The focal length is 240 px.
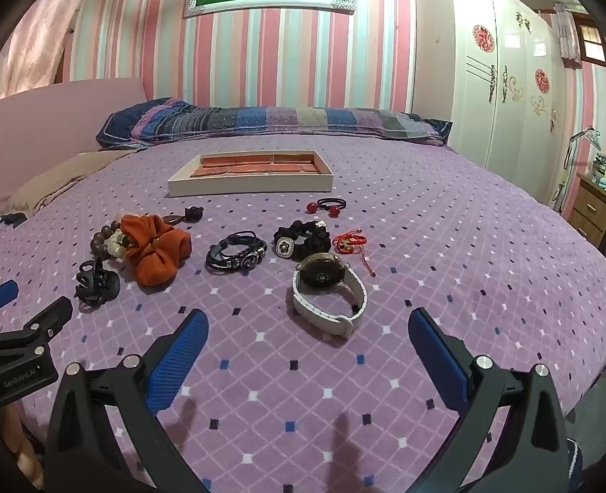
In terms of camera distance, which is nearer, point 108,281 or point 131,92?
point 108,281

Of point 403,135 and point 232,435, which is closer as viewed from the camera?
point 232,435

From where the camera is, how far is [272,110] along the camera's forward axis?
117.9 cm

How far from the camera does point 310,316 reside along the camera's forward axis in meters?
0.193

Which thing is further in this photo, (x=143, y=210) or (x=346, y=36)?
(x=346, y=36)

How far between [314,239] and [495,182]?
34.25 inches

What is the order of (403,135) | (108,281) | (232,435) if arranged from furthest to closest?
1. (403,135)
2. (108,281)
3. (232,435)

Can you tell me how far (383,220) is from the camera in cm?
36.8

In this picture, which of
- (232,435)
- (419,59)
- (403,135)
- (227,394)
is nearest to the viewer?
(232,435)

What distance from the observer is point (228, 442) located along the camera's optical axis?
119 millimetres

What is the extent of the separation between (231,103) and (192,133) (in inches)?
28.08

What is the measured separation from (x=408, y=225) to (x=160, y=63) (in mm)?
2234

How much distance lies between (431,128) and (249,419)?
1.684m

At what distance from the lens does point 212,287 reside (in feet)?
0.748

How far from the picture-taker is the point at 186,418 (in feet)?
0.417

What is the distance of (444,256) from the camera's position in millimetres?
282

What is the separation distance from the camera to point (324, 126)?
1180 mm

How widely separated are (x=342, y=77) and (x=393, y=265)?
1859mm

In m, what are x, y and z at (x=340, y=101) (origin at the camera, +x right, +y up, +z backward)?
(0.296, 1.142, -1.653)

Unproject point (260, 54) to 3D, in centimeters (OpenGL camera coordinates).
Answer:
(-32.8, 146.3, -140.7)

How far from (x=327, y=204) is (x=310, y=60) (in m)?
1.705

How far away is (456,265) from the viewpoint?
26.5cm

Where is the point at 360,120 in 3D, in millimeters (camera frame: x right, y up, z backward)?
(324, 704, -1207)
